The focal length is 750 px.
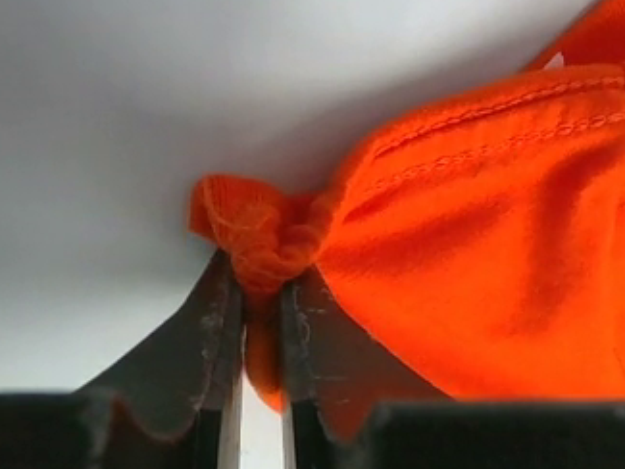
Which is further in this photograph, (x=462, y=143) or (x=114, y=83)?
(x=462, y=143)

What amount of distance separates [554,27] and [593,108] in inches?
0.75

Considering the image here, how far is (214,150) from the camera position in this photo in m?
0.139

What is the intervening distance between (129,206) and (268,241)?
1.03 inches

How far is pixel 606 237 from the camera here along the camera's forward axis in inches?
7.01

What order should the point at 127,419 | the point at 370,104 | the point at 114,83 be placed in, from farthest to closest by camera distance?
the point at 370,104 > the point at 114,83 > the point at 127,419

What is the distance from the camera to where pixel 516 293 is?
0.177m

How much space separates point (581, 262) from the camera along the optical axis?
17.7 cm

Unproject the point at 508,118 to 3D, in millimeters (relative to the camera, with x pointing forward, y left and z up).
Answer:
(154, -40, 24)

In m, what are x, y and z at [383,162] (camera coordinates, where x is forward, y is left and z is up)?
(0.150, -0.014, 0.015)

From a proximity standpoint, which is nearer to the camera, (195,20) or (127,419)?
(127,419)

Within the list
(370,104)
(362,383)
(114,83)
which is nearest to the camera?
(362,383)

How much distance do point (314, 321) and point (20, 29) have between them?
6.5 centimetres

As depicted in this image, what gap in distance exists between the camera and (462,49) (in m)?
0.153

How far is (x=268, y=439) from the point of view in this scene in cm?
10.4

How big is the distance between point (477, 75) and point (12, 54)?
3.64 inches

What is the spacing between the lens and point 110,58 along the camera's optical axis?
12.3 centimetres

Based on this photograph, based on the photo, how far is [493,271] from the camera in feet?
0.564

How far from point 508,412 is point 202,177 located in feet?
0.364

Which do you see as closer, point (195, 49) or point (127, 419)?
point (127, 419)

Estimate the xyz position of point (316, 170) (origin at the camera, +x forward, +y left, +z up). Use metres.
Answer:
(0.150, 0.000, 0.013)

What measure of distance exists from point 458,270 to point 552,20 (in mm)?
57

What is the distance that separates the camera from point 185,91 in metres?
0.131
